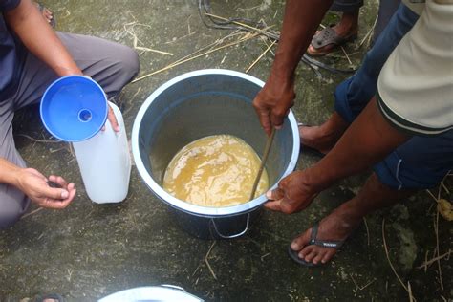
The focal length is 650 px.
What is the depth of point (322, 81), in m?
2.12
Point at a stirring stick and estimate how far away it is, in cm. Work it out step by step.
Pixel: (263, 162)
Opposite edges: (250, 200), (274, 128)
Size in pixels = sqrt((274 - 250)**2 + (200 - 128)**2) = 76 px
Actual size ~ 19.0 cm
Distance from the camera = focal length * actual size / size in pixels = 650 * 19.0 / 76 = 162.5 cm
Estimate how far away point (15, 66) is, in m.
1.86
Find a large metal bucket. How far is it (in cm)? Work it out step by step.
Pixel: (199, 120)
Opposite edges: (182, 75), (243, 233)
Size in pixels = sqrt((243 - 182)**2 + (233 - 75)**2) = 169 px
Actual size ~ 45.8 cm
Distance from the camera = focal length * actual size / size in pixels = 650 * 45.8 / 169 = 176.2 cm
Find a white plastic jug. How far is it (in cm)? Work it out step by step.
Pixel: (105, 162)
Opposite edges: (103, 203), (109, 102)
Size in pixels = sqrt((109 - 103)**2 + (203 - 102)**2) = 101 px
Actual size ~ 27.6 cm
Distance from the camera = focal length * actual size / size in pixels = 650 * 27.6 / 101 = 177.6 cm
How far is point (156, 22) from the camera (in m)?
2.26
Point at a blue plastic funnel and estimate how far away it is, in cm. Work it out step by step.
Pixel: (74, 108)
Opposite edges: (44, 124), (103, 93)
Size in pixels = sqrt((103 - 44)**2 + (124 - 93)**2) = 67 px
Actual size ~ 17.1 cm
Distance from the camera = focal length * actual size / size in pixels = 650 * 17.1 / 67 = 165.9 cm
